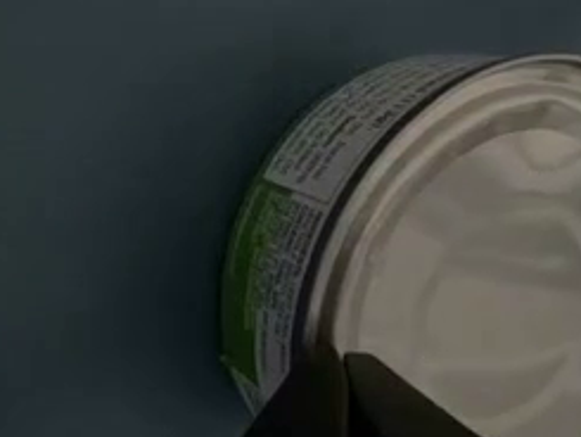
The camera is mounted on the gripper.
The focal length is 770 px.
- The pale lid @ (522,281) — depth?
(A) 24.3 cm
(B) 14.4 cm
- B
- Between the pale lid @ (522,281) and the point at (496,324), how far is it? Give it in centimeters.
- 0.9 cm
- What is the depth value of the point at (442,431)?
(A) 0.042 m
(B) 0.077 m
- B
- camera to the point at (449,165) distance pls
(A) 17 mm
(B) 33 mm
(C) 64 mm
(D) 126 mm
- D
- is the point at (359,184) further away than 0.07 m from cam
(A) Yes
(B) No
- A
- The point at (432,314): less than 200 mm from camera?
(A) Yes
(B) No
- A
